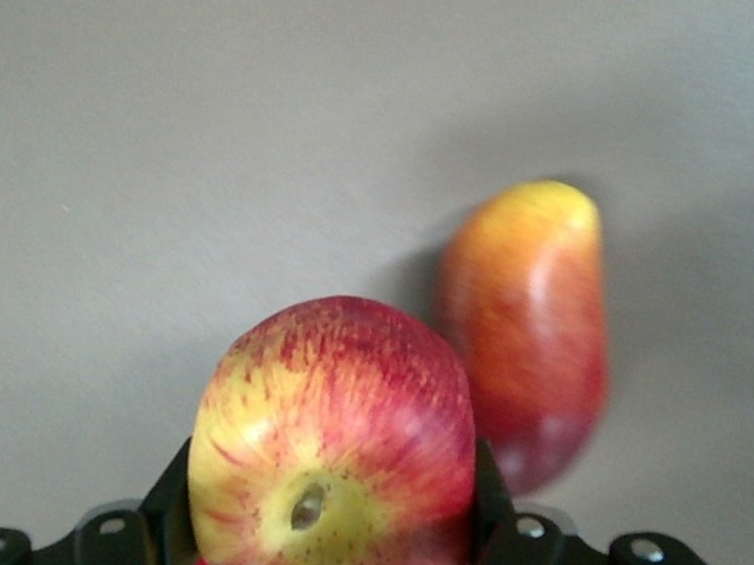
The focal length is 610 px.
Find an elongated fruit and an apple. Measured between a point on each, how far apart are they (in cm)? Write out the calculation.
Elongated fruit: pixel (527, 328), depth: about 20.4 cm
Apple: pixel (333, 462), depth: about 11.2 cm
Difference across the image: about 6.1 cm
Depth difference = 20.4 - 11.2 = 9.2 cm
Distance = sqrt(difference across the image^2 + depth difference^2) = sqrt(6.1^2 + 9.2^2) = 11.0 cm
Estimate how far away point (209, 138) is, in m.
0.273
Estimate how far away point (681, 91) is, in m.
0.245
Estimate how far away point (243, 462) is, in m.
0.113
